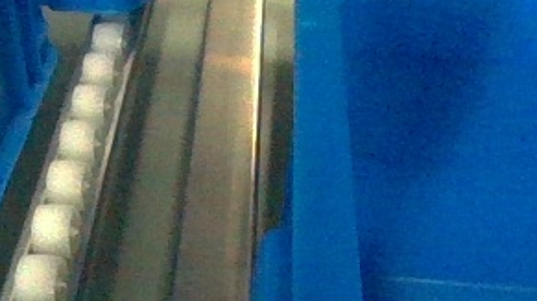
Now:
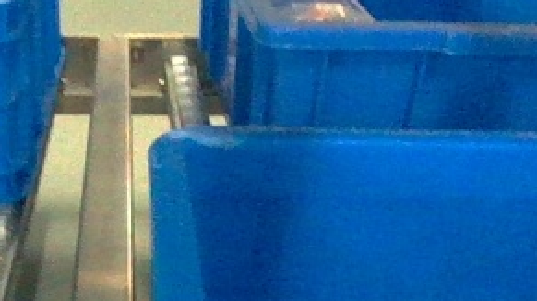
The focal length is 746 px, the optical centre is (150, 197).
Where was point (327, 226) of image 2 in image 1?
[505, 90]
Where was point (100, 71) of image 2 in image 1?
out of view
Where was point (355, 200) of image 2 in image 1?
out of view
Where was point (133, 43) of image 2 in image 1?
out of view
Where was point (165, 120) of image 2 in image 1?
out of view
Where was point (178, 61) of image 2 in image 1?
out of view
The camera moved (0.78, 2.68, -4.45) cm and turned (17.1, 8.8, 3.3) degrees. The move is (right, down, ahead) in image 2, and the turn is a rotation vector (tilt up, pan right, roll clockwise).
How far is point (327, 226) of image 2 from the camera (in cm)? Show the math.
Same point in image 1: (505, 90)
Lens distortion: small
Corrected for the turn = (505, 90) rotated by (-17.1, -8.8, -3.3) degrees = (372, 298)
Disparity in y = 298 - 226 = 72 px
Pixels from centre = 298 - 197 = 101 px
Depth = (focal length * move down - pixels from centre * move ahead) / disparity = (746 * 2.68 - 101 * (-4.45)) / 72 = (1999.28 - (-449.45)) / 72 = 2448.73 / 72 = 34.0 cm
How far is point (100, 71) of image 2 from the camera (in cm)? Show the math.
Same point in image 1: out of view, so can't triangulate
Depth: about 84.9 cm
